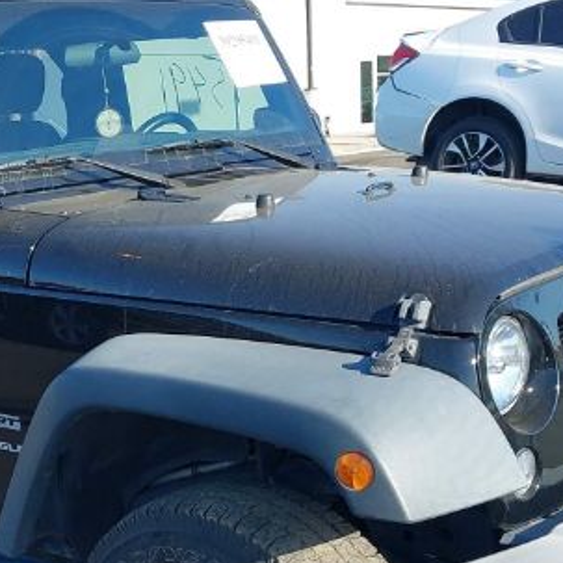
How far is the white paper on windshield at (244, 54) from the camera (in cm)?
426.2
